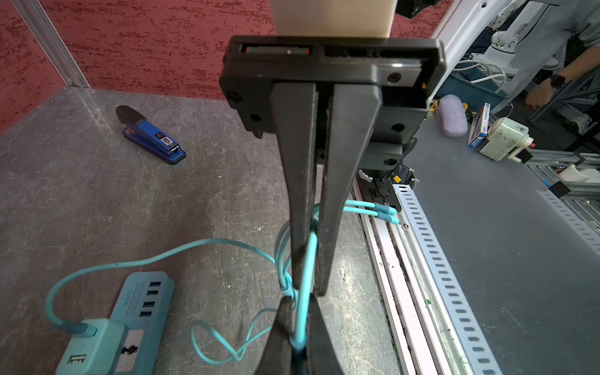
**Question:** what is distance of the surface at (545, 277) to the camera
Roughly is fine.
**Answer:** 15 inches.

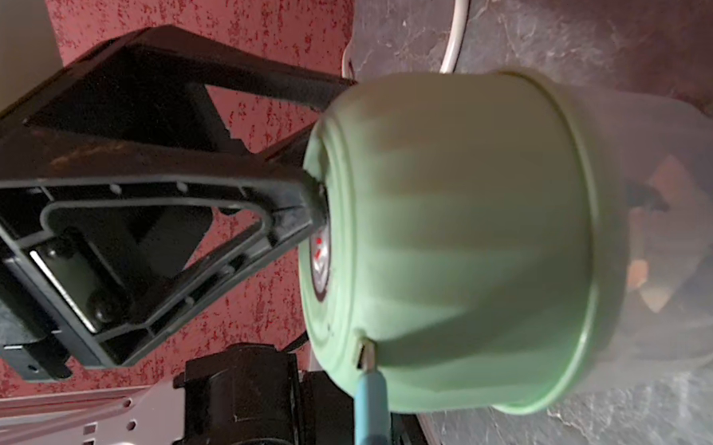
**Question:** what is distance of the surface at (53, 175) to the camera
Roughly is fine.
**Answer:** 5 inches.

